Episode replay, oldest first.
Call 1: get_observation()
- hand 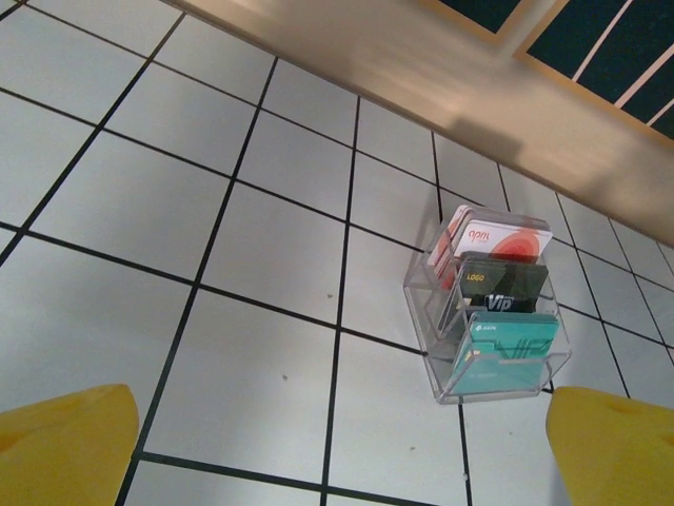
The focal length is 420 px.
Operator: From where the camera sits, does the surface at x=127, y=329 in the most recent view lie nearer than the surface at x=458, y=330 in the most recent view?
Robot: Yes
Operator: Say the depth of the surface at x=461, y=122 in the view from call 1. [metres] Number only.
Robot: 0.535
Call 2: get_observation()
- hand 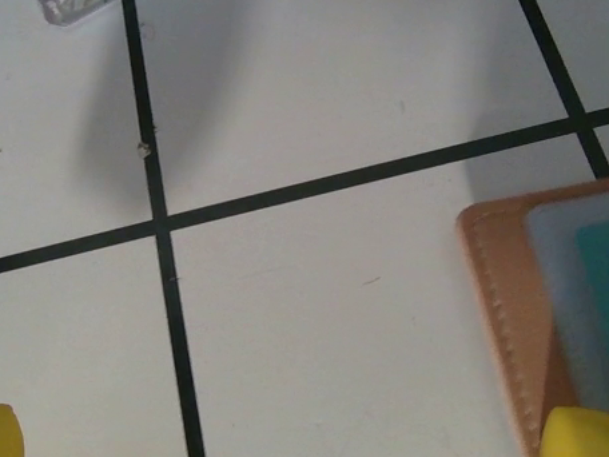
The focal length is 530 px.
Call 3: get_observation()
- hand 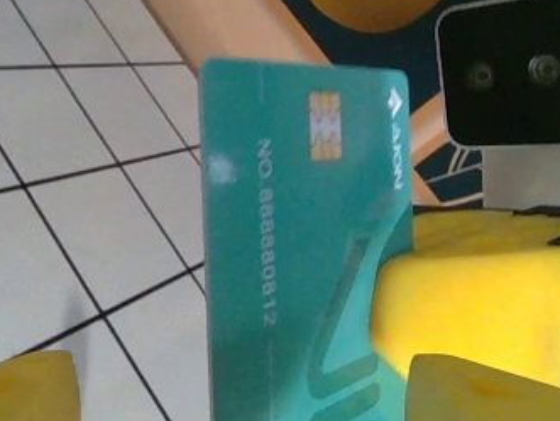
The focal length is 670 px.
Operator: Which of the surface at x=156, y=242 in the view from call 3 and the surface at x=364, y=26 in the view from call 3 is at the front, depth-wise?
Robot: surface at x=156, y=242 in the view from call 3
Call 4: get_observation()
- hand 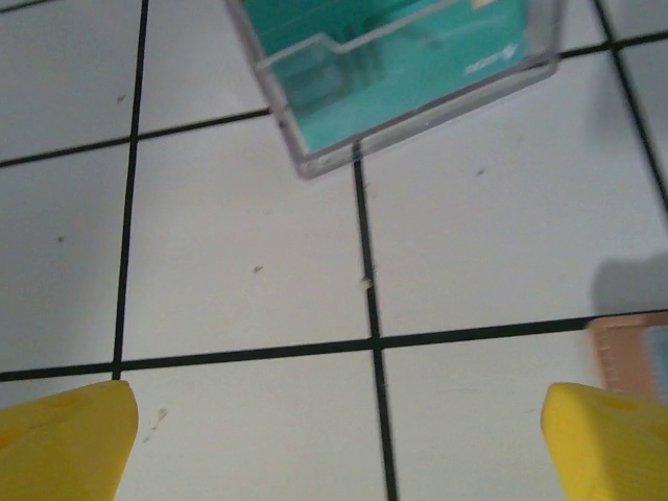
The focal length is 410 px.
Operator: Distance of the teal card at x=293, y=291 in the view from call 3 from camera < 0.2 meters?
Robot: Yes
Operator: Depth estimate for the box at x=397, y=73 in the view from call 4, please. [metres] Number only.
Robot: 0.141
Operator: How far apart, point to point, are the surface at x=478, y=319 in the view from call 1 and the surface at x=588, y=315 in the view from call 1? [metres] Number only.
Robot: 0.227
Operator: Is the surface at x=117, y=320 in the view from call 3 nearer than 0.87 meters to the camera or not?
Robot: Yes
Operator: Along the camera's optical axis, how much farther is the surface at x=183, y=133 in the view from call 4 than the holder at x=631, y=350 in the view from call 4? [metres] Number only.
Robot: 0.059
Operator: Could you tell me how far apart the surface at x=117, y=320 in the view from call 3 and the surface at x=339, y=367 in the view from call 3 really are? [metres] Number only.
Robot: 0.337
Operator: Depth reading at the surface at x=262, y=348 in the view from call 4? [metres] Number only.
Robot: 0.148
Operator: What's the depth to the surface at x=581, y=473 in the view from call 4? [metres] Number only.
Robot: 0.081
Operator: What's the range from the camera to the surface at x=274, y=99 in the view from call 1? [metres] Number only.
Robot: 0.403
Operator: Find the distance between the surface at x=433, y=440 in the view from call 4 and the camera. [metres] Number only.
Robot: 0.128
